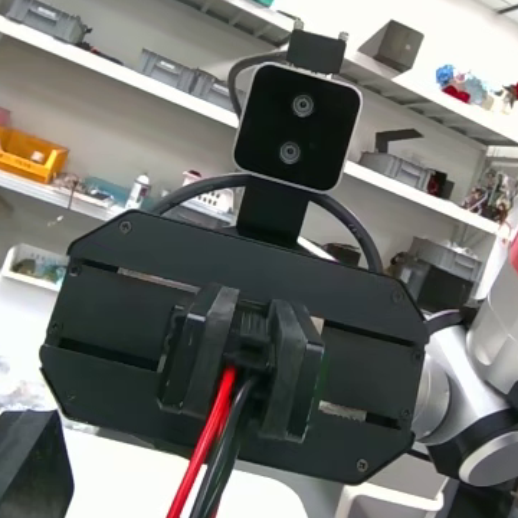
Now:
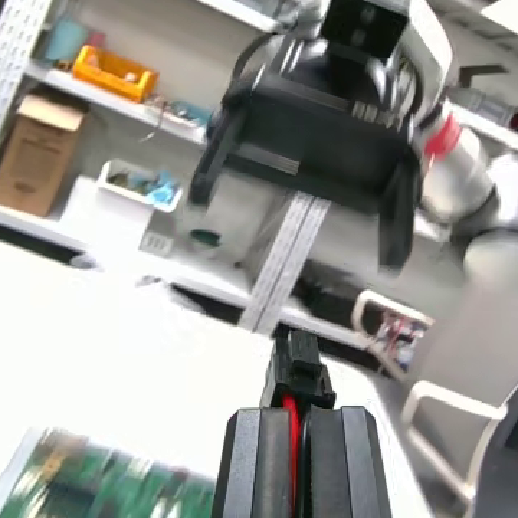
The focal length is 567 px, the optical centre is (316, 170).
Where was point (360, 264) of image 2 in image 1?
hidden
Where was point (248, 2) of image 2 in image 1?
[162, 77]
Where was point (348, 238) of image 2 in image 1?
hidden
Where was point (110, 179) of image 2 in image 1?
[15, 266]
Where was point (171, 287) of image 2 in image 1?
hidden
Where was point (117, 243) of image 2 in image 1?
[23, 336]
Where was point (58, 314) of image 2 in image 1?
out of view
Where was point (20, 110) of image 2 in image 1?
out of view
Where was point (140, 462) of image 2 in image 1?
out of view
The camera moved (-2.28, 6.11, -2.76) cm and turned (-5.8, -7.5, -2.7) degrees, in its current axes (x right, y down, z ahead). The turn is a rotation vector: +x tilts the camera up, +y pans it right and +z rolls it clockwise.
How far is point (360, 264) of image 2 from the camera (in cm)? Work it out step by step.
Match in image 1: hidden, so can't triangulate
Estimated depth: about 313.5 cm
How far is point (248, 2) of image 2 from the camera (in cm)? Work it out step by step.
Match in image 1: (162, 77)
Lens distortion: small
Without the rotation = (162, 77) rotated by (5.8, 7.5, 2.7) degrees = (243, 15)
Parallax in y = 15 - 2 = 13 px
Pixels from centre = 15 - 170 = -155 px
Depth = (focal length * move down - pixels from centre * move ahead) / parallax = (567 * 6.11 - (-155) * (-2.76)) / 13 = (3464.37 - 427.8) / 13 = 3036.57 / 13 = 233.6 cm
